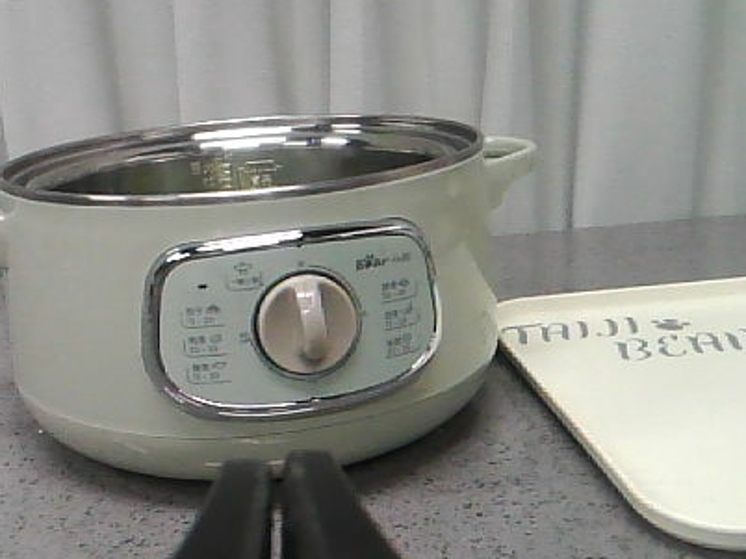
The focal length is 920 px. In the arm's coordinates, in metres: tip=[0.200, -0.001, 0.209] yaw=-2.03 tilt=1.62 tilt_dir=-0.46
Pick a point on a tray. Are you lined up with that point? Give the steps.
Tray: pixel (726, 400)
Spot straight below the gripper: below the image
Offset right in the image ≈ 0.211 m
Offset up in the image ≈ 0.292 m
Image right, in the arm's axes = (cos(yaw), sin(yaw)) = (cos(-2.03), sin(-2.03)) = (-0.443, -0.896)
Image up, in the arm's axes = (-sin(yaw), cos(yaw)) = (0.896, -0.443)
Move = offset right · image right + offset up · image up = 0.211 · (-0.443, -0.896) + 0.292 · (0.896, -0.443) = (0.168, -0.318) m
Goal = tip + move = (0.200, -0.001) + (0.168, -0.318) = (0.368, -0.319) m
Distance to move = √(0.168² + (-0.318)²) = 0.360 m
Lined up (within 0.02 m)? 0.360 ≥ 0.02, so no
